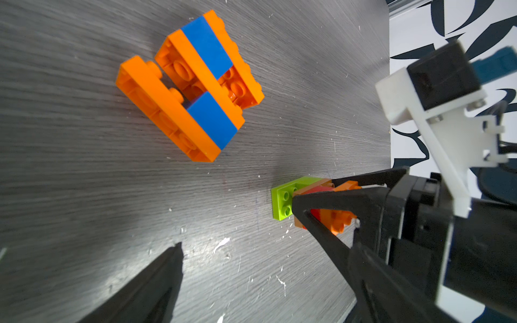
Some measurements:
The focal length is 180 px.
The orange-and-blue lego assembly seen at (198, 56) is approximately 8 cm in width.
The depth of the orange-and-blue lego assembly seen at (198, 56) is 11 cm.
